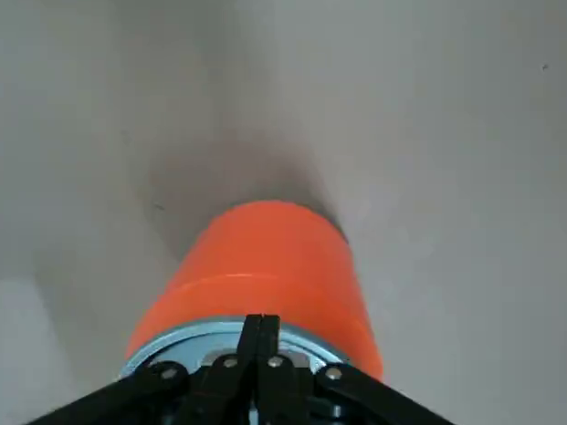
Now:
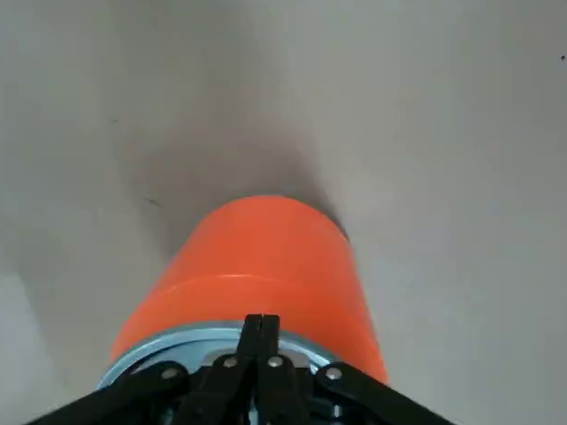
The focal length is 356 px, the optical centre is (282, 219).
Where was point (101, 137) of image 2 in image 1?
[111, 148]
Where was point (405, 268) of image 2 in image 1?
[403, 268]
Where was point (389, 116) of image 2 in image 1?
[384, 123]
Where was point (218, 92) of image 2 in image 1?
[222, 104]
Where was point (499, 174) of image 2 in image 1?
[490, 177]
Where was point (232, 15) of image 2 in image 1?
[234, 32]
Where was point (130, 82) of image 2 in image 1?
[138, 96]
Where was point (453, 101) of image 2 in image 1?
[444, 109]
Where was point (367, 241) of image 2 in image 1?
[365, 243]
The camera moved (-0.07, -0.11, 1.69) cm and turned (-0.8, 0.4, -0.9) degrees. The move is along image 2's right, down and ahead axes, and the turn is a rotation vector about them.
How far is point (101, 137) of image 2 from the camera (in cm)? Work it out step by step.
Match in image 1: (111, 148)
Lens distortion: small
With the camera's turn undone = (111, 148) rotated by (0.8, -0.4, 0.9) degrees = (109, 140)
Shift in x = 109 - 101 = 8 px, too small to triangulate
Depth by eye ~ 33.5 cm
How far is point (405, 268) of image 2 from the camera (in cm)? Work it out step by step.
Match in image 1: (403, 268)
Lens distortion: small
With the camera's turn undone = (403, 268) rotated by (0.8, -0.4, 0.9) degrees = (399, 265)
Shift in x = 399 - 405 = -6 px, too small to triangulate
Depth by eye ~ 36.8 cm
